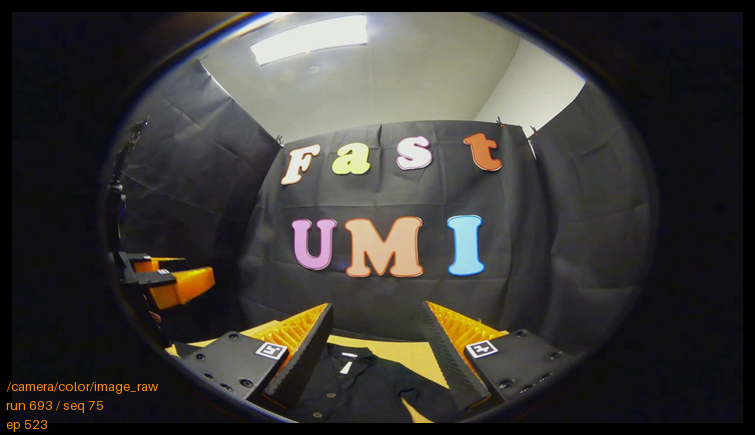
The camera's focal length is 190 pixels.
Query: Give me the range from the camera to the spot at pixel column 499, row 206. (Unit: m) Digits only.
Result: 0.697
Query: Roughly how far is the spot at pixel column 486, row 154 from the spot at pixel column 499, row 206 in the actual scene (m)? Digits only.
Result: 0.313
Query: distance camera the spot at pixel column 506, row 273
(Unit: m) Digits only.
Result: 0.648
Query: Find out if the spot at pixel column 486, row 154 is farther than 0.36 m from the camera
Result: yes
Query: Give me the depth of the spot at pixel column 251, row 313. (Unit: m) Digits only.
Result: 0.795
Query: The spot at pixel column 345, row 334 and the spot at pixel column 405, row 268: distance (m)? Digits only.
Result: 0.476
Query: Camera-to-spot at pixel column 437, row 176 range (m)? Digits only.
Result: 0.789
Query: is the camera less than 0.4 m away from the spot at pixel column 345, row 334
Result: no
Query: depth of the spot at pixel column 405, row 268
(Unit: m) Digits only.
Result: 0.767
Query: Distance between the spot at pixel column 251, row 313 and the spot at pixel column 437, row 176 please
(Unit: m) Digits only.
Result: 1.259
